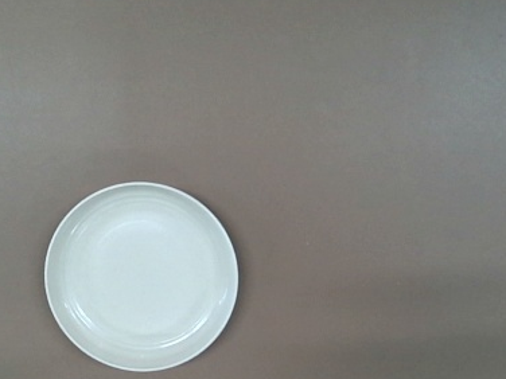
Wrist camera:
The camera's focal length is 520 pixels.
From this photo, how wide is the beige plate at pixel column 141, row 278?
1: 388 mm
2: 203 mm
2: 203 mm
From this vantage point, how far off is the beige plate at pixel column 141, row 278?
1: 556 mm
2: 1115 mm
1: 556 mm
